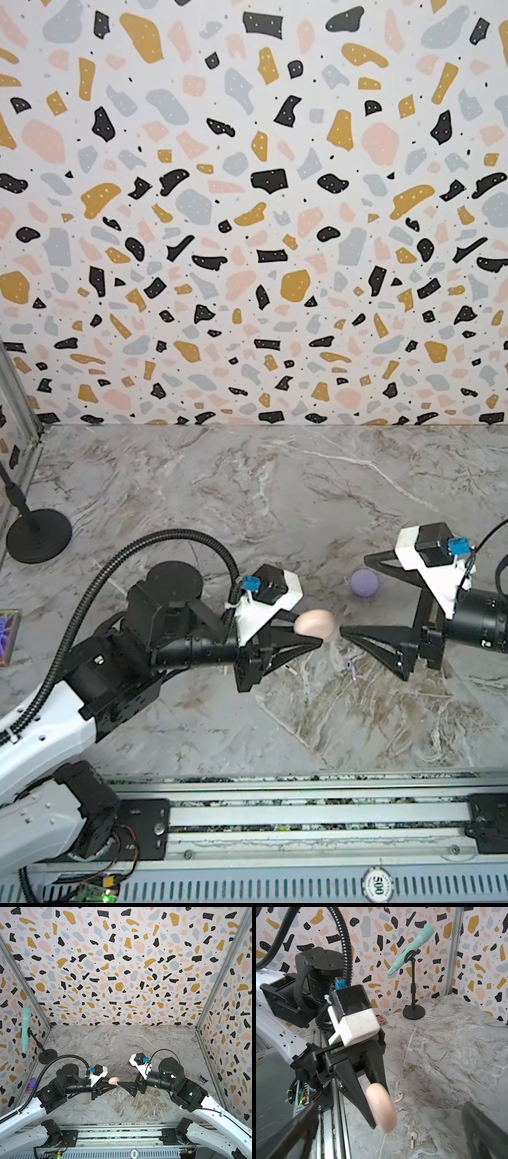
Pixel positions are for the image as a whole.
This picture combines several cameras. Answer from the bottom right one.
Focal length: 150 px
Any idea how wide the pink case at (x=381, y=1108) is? 2.4 centimetres.
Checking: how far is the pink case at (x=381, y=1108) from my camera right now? 15.3 centimetres.
